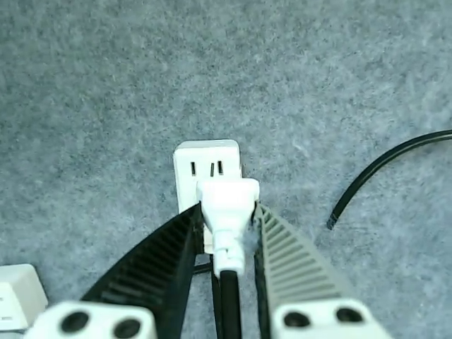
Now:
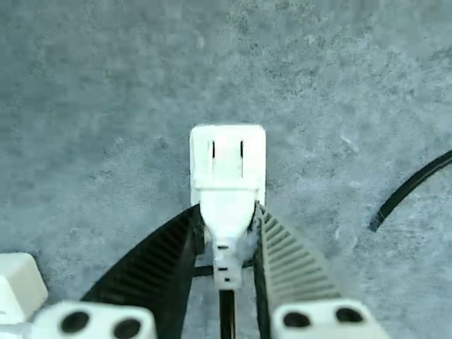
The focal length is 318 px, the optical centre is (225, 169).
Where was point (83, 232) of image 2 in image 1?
[76, 242]
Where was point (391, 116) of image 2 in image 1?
[335, 124]
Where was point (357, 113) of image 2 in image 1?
[305, 123]
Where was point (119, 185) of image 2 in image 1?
[104, 197]
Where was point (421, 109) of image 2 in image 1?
[360, 116]
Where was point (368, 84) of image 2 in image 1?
[312, 96]
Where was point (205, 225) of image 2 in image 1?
moved
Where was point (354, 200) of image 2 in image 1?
[314, 202]
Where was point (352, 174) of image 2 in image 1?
[307, 177]
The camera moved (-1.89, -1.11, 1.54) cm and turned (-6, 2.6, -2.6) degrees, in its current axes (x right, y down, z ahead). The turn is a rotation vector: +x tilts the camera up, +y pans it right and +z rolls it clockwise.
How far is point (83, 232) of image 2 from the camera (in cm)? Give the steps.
Same point in image 1: (76, 242)
Lens distortion: small
With the camera's turn undone = (76, 242) rotated by (6, -2.6, 2.6) degrees = (58, 202)
Disparity in y = 202 - 232 = -30 px
Pixels from centre = 202 - 169 = 33 px
Depth = (focal length * move down - pixels from centre * move ahead) / disparity = (318 * (-1.11) - 33 * 1.54) / (-30) = (-352.98 - 50.82) / (-30) = -403.8 / (-30) = 13.5 cm
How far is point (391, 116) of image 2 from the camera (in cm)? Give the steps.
Same point in image 1: (335, 124)
Lens distortion: small
With the camera's turn undone = (335, 124) rotated by (6, -2.6, 2.6) degrees = (324, 95)
Disparity in x = 324 - 391 = -67 px
Pixels from centre = 324 - 225 = 99 px
Depth = (focal length * move right - pixels from centre * move ahead) / disparity = (318 * (-1.89) - 99 * 1.54) / (-67) = (-601.02 - 152.46) / (-67) = -753.48 / (-67) = 11.2 cm
